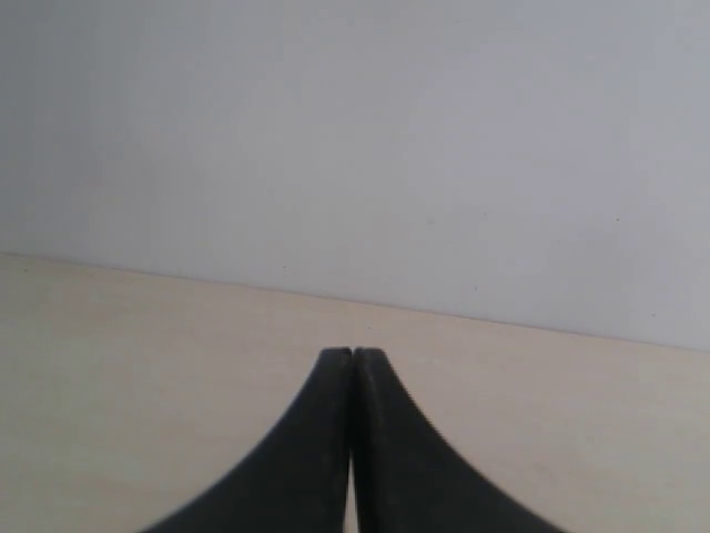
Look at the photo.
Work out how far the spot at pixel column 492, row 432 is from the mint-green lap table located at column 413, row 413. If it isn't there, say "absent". absent
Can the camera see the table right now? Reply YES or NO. YES
